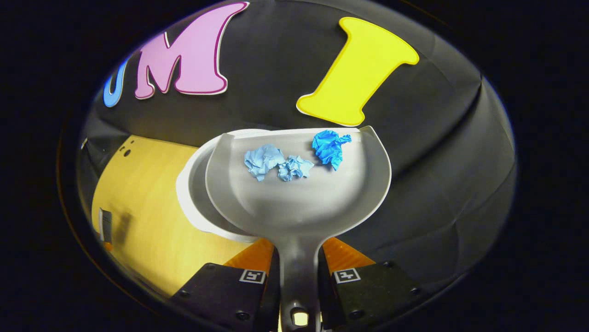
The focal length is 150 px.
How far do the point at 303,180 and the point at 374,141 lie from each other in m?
0.102

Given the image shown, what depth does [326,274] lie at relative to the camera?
0.219 ft

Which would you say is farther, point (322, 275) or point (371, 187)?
point (371, 187)

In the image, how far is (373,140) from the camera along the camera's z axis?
0.160 meters

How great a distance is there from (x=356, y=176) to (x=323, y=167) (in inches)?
1.58

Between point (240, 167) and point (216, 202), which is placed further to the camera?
point (240, 167)

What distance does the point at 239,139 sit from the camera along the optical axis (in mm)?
184

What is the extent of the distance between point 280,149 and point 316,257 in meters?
0.135

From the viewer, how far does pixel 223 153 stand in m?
0.167

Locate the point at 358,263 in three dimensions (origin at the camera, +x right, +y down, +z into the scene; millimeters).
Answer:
(42, 71, 73)

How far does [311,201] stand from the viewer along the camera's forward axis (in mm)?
152

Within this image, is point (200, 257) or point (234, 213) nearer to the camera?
point (234, 213)

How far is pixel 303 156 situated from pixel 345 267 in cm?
13.6

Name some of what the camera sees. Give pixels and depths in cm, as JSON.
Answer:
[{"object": "dustpan", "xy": [298, 198], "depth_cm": 15.4}]

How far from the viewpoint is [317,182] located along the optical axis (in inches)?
6.26

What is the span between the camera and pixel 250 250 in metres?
0.097

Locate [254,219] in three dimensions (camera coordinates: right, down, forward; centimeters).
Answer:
(-4.3, 5.8, 14.0)

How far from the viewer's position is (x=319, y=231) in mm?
124
